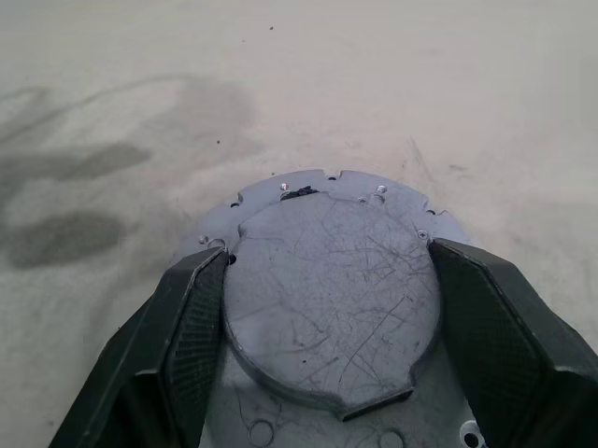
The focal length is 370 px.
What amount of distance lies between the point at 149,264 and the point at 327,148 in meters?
0.10

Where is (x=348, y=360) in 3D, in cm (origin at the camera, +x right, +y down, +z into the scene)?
(1.2, 3.0, 8.2)

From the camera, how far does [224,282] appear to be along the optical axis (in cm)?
9.6

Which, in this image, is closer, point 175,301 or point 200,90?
point 175,301

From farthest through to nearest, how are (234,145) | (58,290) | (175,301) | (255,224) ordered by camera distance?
(234,145)
(58,290)
(255,224)
(175,301)

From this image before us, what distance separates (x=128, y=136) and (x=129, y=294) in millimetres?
107

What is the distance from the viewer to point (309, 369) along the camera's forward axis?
0.08 m

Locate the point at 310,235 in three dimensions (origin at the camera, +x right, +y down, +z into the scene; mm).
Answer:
(5, 3, 104)

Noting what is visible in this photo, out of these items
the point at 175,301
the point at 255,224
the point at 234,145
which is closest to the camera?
the point at 175,301

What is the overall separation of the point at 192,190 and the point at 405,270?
113 millimetres

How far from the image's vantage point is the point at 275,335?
86mm

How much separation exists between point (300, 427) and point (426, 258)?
0.175 ft

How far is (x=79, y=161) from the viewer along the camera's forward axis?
19.8 cm

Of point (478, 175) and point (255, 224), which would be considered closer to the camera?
point (255, 224)

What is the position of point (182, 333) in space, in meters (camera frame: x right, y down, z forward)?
(-0.020, 0.020, 0.066)

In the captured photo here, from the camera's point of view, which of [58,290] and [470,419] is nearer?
[470,419]

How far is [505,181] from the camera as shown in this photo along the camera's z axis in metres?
0.15

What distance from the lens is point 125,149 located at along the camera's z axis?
0.658 feet

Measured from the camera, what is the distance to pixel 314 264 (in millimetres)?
98

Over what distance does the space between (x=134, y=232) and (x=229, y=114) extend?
0.294ft

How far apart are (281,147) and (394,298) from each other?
11.5cm

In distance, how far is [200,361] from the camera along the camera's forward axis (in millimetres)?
76

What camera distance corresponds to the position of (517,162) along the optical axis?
159 millimetres
